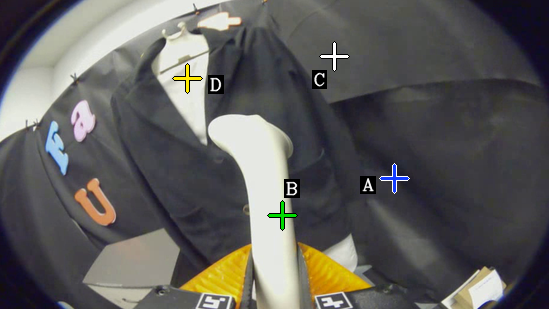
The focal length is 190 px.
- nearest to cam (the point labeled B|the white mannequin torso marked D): the point labeled B
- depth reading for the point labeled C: 48.6 centimetres
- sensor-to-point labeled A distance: 59.8 centimetres
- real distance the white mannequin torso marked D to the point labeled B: 32.3 centimetres
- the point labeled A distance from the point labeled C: 51.9 centimetres
